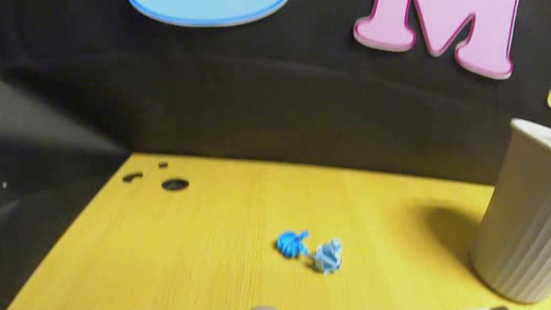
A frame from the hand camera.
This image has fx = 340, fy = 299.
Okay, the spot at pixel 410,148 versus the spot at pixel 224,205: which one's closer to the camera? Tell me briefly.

The spot at pixel 224,205.

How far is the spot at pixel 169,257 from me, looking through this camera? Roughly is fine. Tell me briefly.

It's roughly 43 centimeters from the lens.

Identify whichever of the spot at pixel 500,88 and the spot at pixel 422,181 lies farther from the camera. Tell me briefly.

I'd go with the spot at pixel 422,181.

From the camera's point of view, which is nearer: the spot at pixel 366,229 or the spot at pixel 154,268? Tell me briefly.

The spot at pixel 154,268.

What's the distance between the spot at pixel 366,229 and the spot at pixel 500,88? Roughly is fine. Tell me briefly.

That's roughly 50 centimeters.

